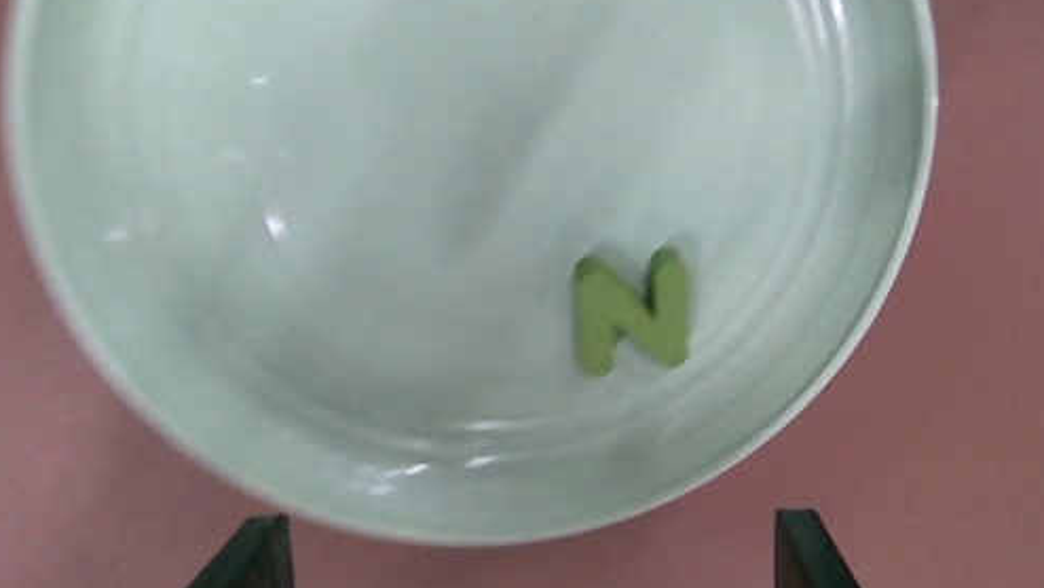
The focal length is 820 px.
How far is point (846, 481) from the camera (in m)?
0.258
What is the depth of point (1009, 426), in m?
0.261
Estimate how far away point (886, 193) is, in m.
0.202
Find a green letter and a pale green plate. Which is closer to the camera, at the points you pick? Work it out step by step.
Green letter: pixel (609, 309), depth ≈ 21.2 cm
Pale green plate: pixel (411, 13), depth ≈ 18.3 cm
Compare the depths: 18.3 < 21.2
Closer: pale green plate
